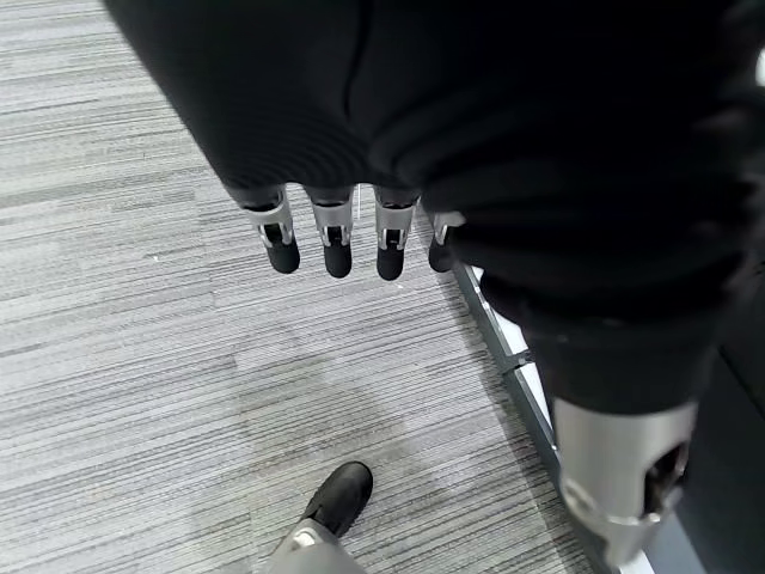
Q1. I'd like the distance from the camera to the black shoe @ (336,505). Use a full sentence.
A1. The range from the camera to the black shoe @ (336,505) is 53.5cm.

